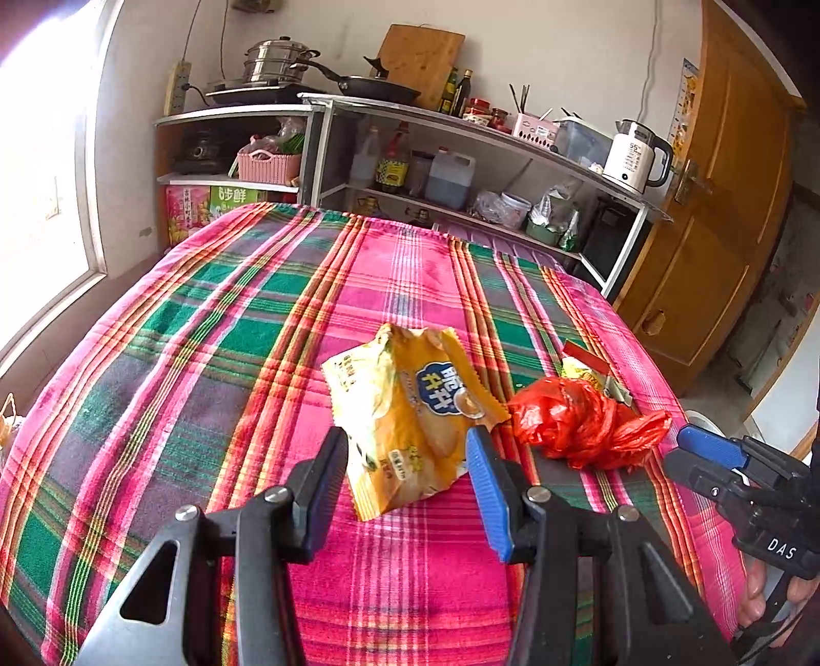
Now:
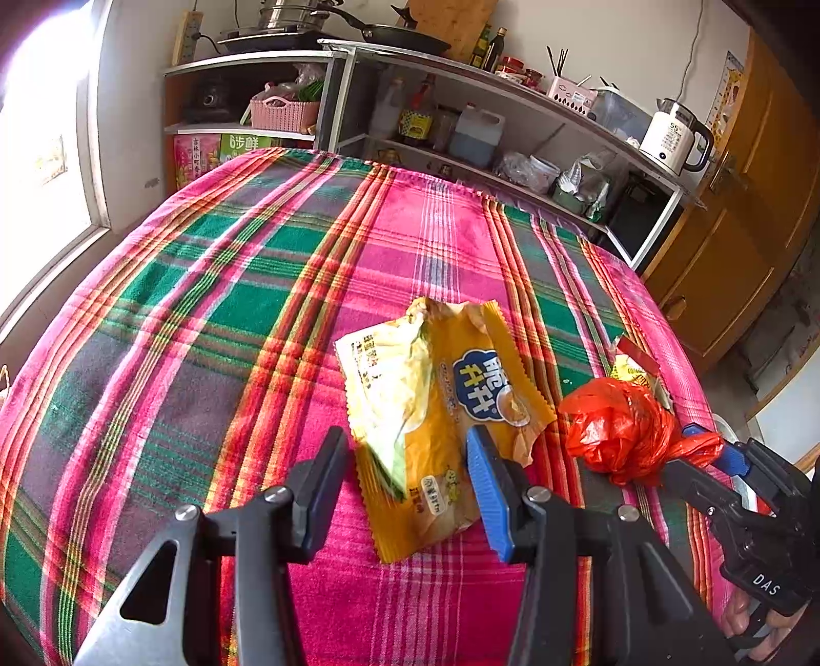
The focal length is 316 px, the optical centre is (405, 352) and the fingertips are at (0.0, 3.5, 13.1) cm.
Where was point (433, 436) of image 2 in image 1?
[397, 420]
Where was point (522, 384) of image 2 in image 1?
[475, 386]
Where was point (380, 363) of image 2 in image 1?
[355, 373]
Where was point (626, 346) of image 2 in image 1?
[572, 349]
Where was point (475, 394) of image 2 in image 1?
[436, 395]
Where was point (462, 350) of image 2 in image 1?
[423, 363]
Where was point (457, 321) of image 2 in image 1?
[418, 341]
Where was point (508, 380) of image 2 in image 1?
[463, 384]
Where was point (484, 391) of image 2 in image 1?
[442, 392]
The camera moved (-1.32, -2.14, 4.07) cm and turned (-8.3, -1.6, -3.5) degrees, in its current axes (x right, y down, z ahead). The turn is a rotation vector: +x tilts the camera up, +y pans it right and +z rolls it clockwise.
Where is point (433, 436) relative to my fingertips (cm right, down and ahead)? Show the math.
In image 1: (397, 420)
Lens distortion: small
Without the rotation = (397, 420) rotated by (8.3, 1.6, 3.5) degrees = (403, 373)
Disparity in y = 373 - 436 = -63 px
Pixels from centre = 373 - 352 = 21 px
Depth = (focal length × move down - pixels from centre × move ahead) / disparity = (316 × (-2.14) - 21 × 4.07) / (-63) = (-676.24 - 85.47) / (-63) = -761.71 / (-63) = 12.1 cm
Right of the camera = (x - centre x) × depth / focal length = (433 - 405) × 12.1 / 316 = 1.1 cm
Down from the camera = (y - centre y) × depth / focal length = (436 - 352) × 12.1 / 316 = 3.2 cm
Offset = (right, down, depth) - fingertips = (1.1, 3.2, 12.1) - (0.0, 3.5, 13.1) = (1.1, -0.3, -1.0) cm
Would closing now pinch that exact spot? yes
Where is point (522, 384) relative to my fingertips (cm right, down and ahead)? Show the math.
In image 1: (475, 386)
Lens distortion: too large to triangulate
Estimated depth ≈ 15.7 cm
Right of the camera ≈ 6.1 cm
Down from the camera ≈ 1.7 cm
Offset = (right, down, depth) - fingertips = (6.1, 1.7, 15.7) - (0.0, 3.5, 13.1) = (6.1, -1.8, 2.6) cm
Would closing now pinch that exact spot? no
